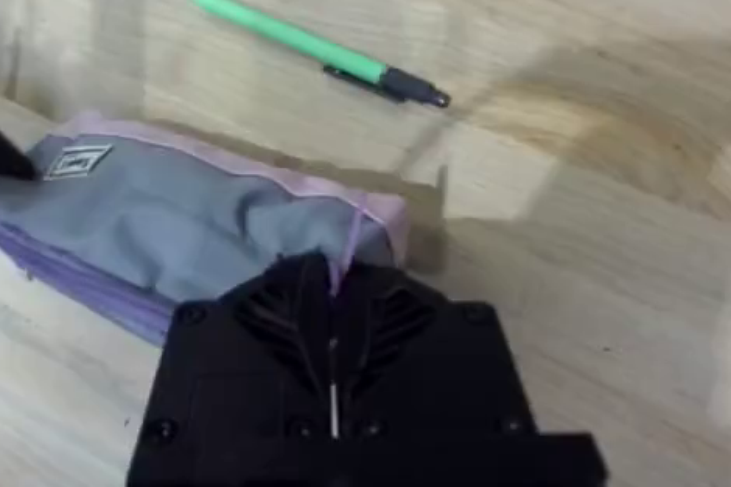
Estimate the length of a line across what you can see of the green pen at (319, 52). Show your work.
Real size ≈ 14.3 cm
Endpoints: (193, 0), (445, 105)
Size in the image = √((445 - 193)² + (105 - 0)²) = 273 px
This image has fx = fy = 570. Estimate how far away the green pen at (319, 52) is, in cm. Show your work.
Distance = focal length × real size / size in the image = 570 × 14.3 / 273 = 29.9 cm
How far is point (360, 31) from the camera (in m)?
0.279
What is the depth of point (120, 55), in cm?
32.7
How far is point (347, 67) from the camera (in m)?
0.277
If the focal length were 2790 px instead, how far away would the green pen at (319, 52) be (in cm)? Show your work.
Distance = focal length × real size / size in the image = 2790 × 14.3 / 273 = 146.1 cm
